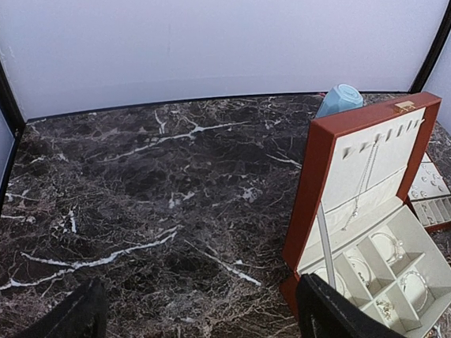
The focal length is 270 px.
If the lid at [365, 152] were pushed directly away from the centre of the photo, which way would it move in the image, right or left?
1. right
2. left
1. right
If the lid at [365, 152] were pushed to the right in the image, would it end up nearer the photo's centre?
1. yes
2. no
2. no
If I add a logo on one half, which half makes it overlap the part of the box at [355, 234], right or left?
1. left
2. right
2. right
